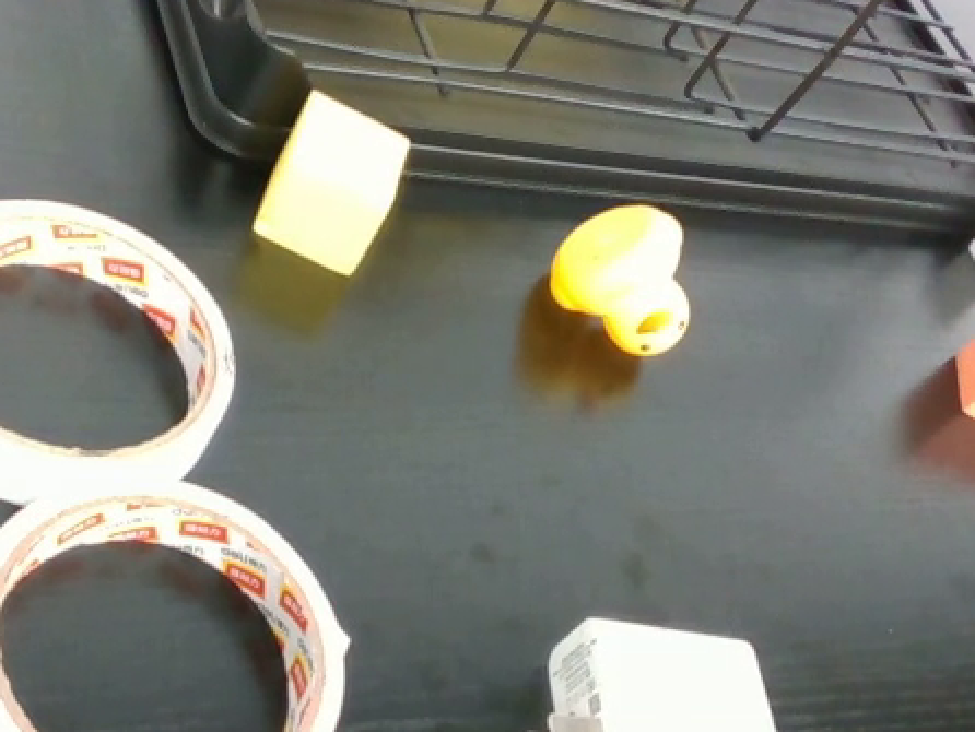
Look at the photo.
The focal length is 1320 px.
### Would the yellow cube seen at (329, 195) go between two walls 2 centimetres apart? (yes/no)
no

### Give the depth of the yellow cube seen at (329, 195) relative to the camera. [centimeters]
roughly 43.8 centimetres

